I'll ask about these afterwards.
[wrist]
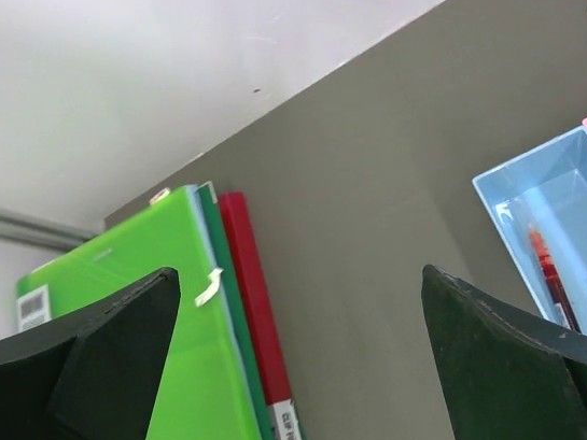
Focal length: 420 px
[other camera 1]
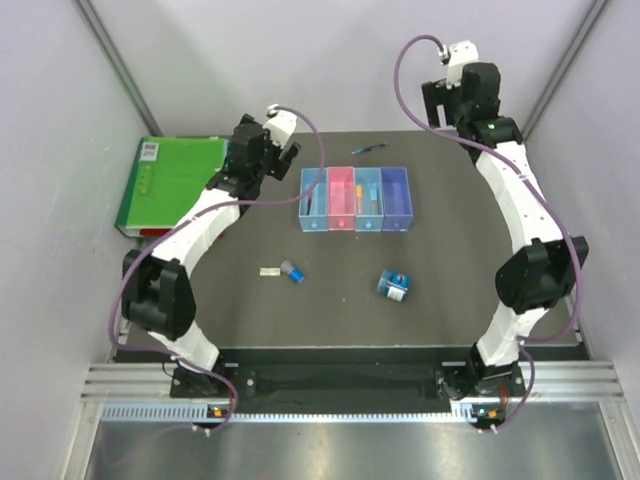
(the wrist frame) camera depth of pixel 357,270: 387 mm
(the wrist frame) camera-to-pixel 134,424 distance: 111 mm
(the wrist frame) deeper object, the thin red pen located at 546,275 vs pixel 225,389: pixel 225,389
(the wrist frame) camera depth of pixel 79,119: 421 mm
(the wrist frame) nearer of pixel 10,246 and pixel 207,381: pixel 207,381
